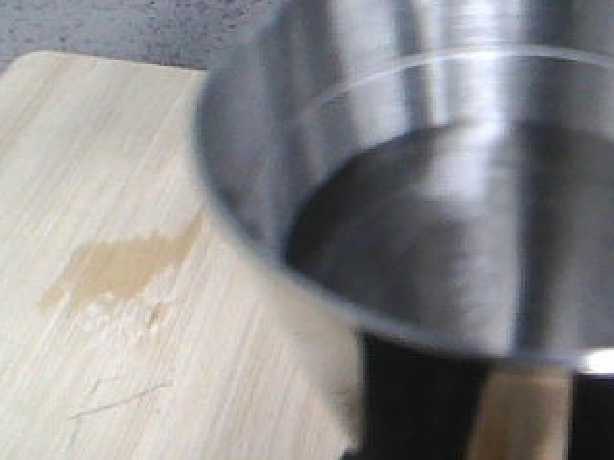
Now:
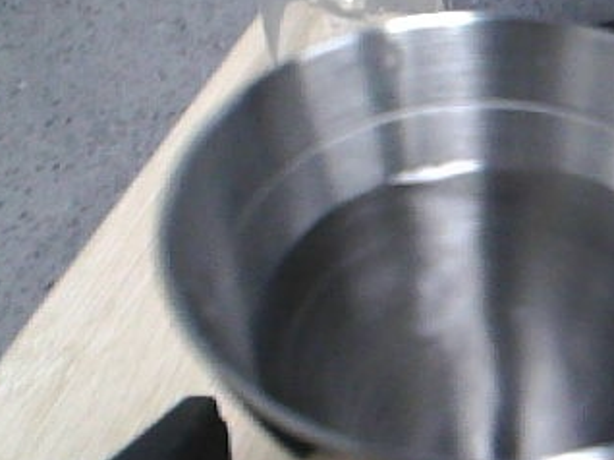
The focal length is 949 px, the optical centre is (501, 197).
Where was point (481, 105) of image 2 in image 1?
moved
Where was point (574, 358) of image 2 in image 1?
moved
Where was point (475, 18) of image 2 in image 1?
moved
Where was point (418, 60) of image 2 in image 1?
moved
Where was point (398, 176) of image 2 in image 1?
moved
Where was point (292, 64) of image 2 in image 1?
moved
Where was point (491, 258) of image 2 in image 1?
moved
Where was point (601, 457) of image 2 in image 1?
moved
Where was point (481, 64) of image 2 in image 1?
moved
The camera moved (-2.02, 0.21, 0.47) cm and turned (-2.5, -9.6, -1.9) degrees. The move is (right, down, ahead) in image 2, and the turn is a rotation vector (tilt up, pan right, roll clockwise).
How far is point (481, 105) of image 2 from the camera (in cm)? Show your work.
In image 1: it moved, so can't triangulate
Depth ≈ 11.1 cm
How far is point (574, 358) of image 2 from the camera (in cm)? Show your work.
In image 1: it moved, so can't triangulate
Depth ≈ 11.1 cm
